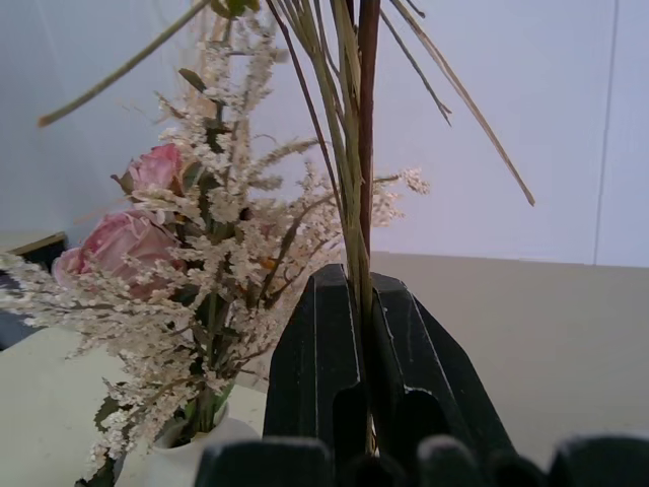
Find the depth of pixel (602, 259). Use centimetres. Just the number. 59.3
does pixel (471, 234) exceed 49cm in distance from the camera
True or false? true
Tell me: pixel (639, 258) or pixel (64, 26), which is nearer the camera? pixel (639, 258)
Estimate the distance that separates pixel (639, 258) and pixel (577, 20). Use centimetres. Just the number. 33.7
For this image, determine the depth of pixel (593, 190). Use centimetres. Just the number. 56.4
